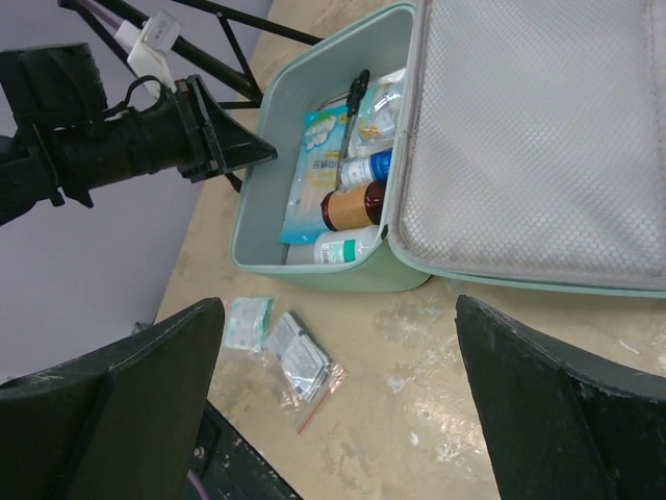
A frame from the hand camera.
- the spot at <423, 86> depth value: 31 cm.
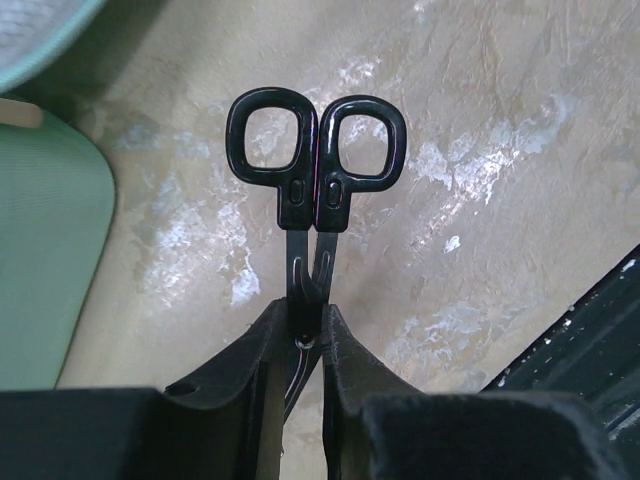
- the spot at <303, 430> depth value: 23 cm.
